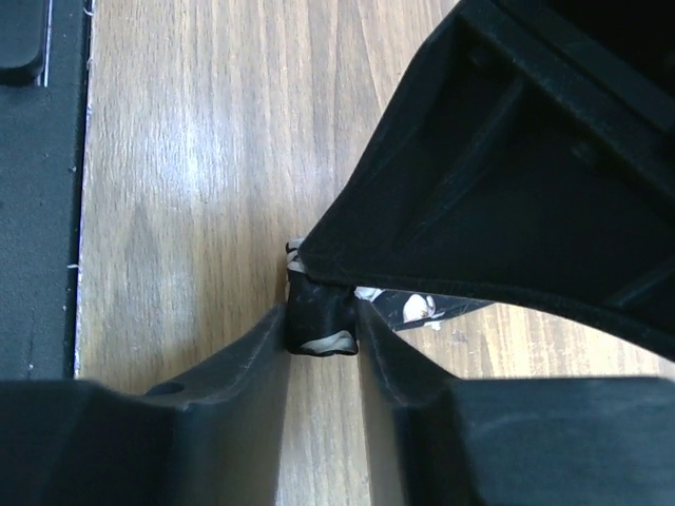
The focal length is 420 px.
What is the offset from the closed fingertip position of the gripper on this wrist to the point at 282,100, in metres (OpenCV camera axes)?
(-0.018, -0.084, 0.023)

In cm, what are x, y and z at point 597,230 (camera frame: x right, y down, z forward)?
(4.6, -0.4, 7.4)

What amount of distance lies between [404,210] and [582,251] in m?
0.041

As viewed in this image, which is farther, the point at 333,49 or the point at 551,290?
the point at 333,49

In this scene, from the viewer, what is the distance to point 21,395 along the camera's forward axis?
0.110 feet

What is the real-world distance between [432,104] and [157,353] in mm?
111

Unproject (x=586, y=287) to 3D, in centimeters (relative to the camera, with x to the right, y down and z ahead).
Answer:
(4.5, 0.6, 7.4)

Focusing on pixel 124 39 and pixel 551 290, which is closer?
pixel 551 290

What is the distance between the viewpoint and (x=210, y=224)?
0.148 meters

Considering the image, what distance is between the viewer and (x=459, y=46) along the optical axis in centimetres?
8.8

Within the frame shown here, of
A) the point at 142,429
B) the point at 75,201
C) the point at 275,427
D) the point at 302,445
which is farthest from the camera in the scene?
the point at 302,445

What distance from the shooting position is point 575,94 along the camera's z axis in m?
0.066

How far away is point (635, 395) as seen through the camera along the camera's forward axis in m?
0.033

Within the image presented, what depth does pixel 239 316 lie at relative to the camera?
0.149 metres

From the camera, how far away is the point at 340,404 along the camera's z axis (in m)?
0.165

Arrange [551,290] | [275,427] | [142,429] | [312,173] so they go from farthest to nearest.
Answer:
[312,173]
[275,427]
[551,290]
[142,429]

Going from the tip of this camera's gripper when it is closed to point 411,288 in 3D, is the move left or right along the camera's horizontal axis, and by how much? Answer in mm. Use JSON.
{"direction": "right", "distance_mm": 23}

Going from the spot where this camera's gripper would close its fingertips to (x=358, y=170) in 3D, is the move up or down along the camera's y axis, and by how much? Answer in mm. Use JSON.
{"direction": "up", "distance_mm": 42}

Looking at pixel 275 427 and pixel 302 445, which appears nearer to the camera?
pixel 275 427

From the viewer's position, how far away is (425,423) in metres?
0.042

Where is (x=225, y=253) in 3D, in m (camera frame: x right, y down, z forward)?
(-0.042, -0.001, 0.150)

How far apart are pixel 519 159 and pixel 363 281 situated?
49 mm

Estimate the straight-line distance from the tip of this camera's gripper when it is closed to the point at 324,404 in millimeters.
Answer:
40

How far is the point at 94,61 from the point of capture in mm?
136

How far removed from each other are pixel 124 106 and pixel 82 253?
0.052 metres

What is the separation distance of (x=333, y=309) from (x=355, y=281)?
16 millimetres

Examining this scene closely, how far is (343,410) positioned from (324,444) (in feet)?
0.048
